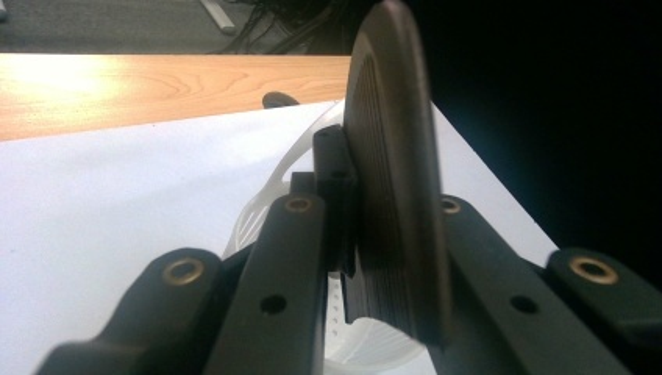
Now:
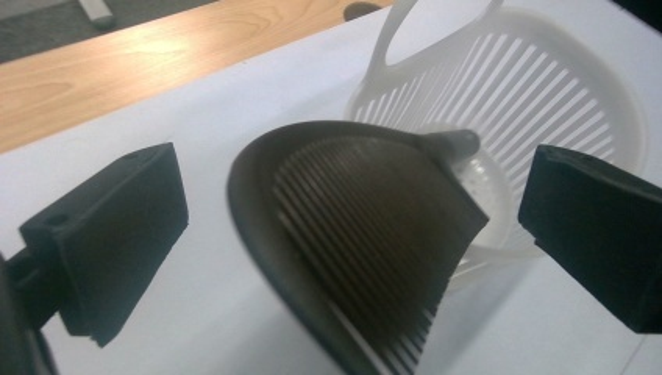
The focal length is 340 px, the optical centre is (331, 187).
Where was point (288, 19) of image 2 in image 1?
[209, 91]
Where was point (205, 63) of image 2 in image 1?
[110, 112]
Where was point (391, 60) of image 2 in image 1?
[296, 152]
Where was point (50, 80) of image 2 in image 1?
out of view
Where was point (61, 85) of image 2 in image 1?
out of view
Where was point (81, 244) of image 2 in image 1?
on the gripper
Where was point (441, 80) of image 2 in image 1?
hidden
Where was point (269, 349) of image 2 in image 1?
out of view
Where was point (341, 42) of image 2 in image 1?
[254, 127]
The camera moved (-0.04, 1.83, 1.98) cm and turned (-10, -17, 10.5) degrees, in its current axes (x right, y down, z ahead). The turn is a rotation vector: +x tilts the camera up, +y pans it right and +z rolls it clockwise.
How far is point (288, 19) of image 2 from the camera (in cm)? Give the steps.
Same point in image 1: (209, 91)
Lens distortion: small
Without the rotation = (209, 91) rotated by (10, 17, -10.5) degrees = (290, 47)
Disparity in y = 47 - 19 = 28 px
Pixels from centre = 47 - 187 = -140 px
Depth = (focal length * move down - pixels from centre * move ahead) / disparity = (340 * 1.83 - (-140) * 1.98) / 28 = (622.2 - (-277.2)) / 28 = 899.4 / 28 = 32.1 cm
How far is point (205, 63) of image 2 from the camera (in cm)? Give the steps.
Same point in image 1: (110, 112)
Lens distortion: small
Without the rotation = (110, 112) rotated by (10, 17, -10.5) degrees = (214, 92)
Disparity in y = 92 - 63 = 29 px
Pixels from centre = 92 - 187 = -95 px
Depth = (focal length * move down - pixels from centre * move ahead) / disparity = (340 * 1.83 - (-95) * 1.98) / 29 = (622.2 - (-188.1)) / 29 = 810.3 / 29 = 27.9 cm
